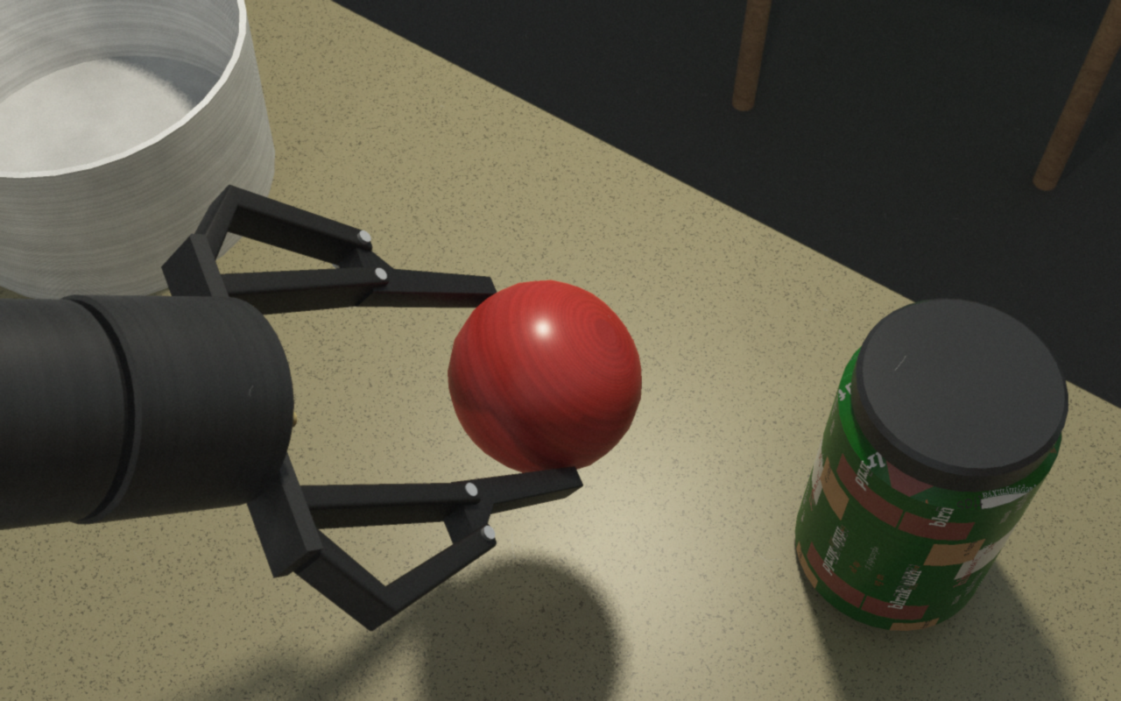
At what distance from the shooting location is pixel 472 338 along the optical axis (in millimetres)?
484

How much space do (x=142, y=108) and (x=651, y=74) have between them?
3.728 ft

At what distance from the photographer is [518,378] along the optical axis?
470 millimetres

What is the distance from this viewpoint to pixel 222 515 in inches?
23.79

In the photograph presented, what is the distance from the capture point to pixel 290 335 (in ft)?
2.155

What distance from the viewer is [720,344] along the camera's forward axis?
65.5cm

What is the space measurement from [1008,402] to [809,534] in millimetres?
115

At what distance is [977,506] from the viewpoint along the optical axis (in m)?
0.480

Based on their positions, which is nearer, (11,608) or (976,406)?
(976,406)

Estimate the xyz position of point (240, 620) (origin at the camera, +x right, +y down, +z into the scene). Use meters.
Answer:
(-0.133, 0.112, 0.578)

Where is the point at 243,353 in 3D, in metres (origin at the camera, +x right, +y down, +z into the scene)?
(-0.085, 0.001, 0.375)

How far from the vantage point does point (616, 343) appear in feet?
1.599

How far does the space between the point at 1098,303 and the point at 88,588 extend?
51.39 inches

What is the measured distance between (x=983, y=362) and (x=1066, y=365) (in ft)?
3.723

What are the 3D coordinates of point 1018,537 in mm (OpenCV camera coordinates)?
(197, 80, 600)

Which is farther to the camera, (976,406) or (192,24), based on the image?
(192,24)

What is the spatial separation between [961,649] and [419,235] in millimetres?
318

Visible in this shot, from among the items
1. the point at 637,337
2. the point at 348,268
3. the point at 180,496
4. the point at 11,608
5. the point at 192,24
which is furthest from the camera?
the point at 192,24

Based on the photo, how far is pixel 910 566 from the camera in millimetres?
521

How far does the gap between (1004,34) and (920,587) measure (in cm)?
146.6

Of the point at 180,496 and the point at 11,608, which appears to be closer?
the point at 180,496

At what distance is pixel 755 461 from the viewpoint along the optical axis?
0.620 meters

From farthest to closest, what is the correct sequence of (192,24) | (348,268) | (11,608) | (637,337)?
(192,24) > (637,337) > (11,608) > (348,268)
